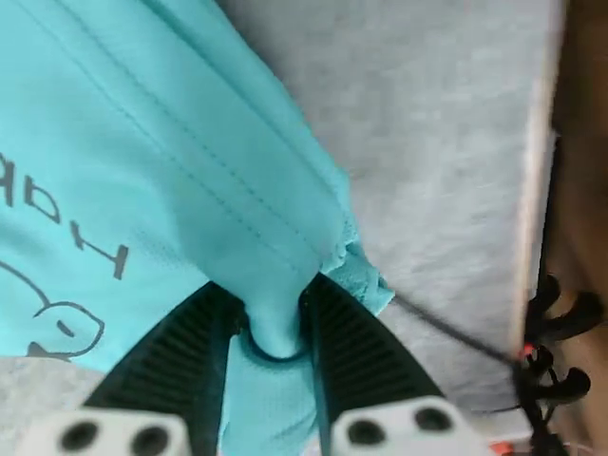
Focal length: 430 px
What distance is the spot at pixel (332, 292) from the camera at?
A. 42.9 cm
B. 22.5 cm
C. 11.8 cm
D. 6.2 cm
C.
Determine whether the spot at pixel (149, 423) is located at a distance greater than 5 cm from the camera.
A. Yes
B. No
A.
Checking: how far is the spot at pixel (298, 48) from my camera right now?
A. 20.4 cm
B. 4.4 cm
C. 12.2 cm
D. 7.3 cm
C.
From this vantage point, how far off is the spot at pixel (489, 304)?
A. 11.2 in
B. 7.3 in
B.
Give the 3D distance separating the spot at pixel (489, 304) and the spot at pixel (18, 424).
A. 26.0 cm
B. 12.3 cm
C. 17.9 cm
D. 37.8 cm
A.
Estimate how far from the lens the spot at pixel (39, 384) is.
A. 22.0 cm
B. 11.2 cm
A.
